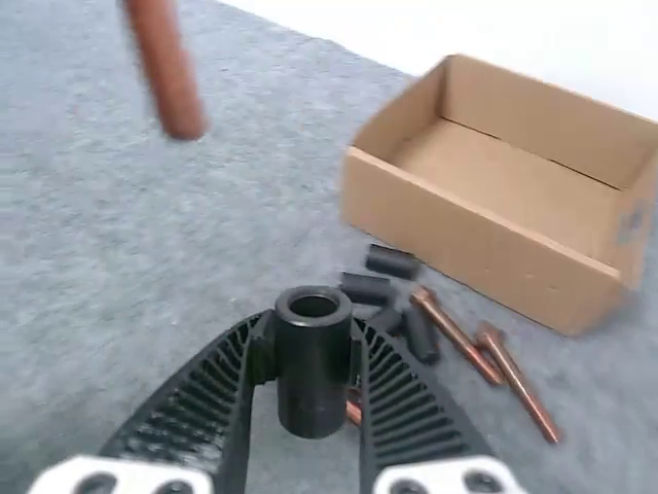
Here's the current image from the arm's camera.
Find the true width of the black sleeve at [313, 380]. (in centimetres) About 2.0 centimetres across.
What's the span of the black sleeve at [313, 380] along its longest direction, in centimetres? 4.4 centimetres end to end.
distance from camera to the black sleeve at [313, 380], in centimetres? It's roughly 12.3 centimetres from the lens.
